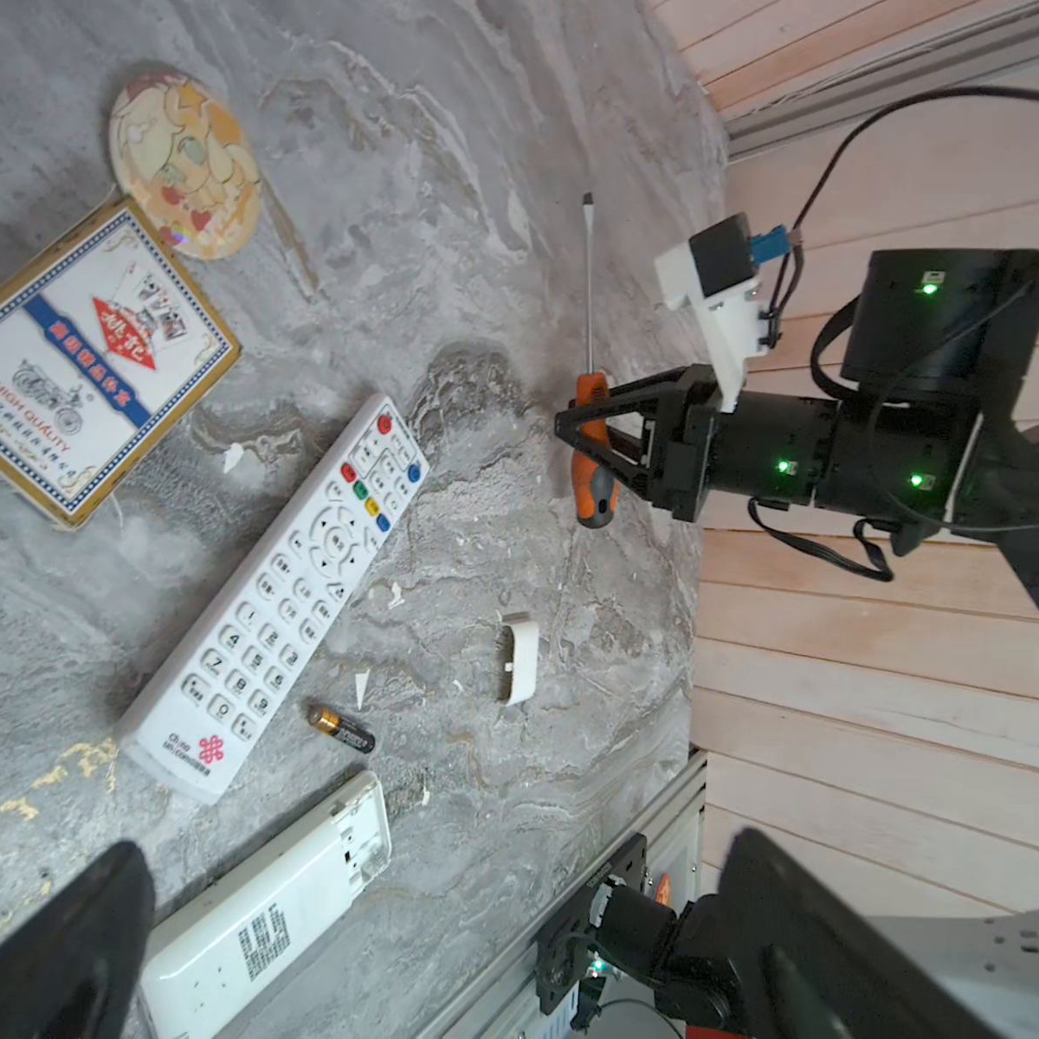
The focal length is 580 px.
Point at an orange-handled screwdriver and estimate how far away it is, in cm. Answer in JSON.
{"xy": [593, 481], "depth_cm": 42.3}
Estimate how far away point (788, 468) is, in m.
0.321
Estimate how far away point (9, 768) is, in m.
0.197
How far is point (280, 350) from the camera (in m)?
0.260
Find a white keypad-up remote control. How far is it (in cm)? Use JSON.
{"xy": [189, 730], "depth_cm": 22.0}
